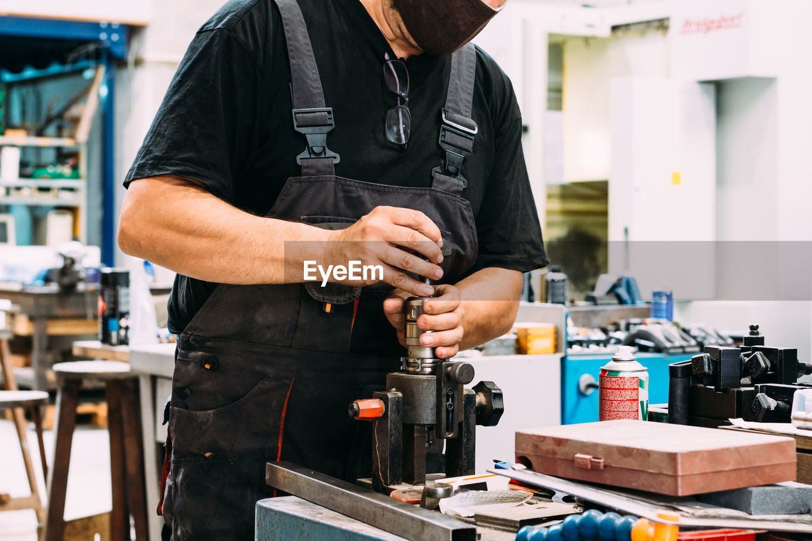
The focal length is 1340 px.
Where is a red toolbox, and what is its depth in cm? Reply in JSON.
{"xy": [657, 456], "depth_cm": 129.7}
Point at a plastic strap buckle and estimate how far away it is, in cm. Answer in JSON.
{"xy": [455, 144], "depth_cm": 177.6}
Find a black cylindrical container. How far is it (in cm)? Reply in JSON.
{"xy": [115, 307], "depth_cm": 350.3}
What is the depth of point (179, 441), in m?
1.670
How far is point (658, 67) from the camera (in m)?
4.650
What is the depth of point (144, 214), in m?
1.601
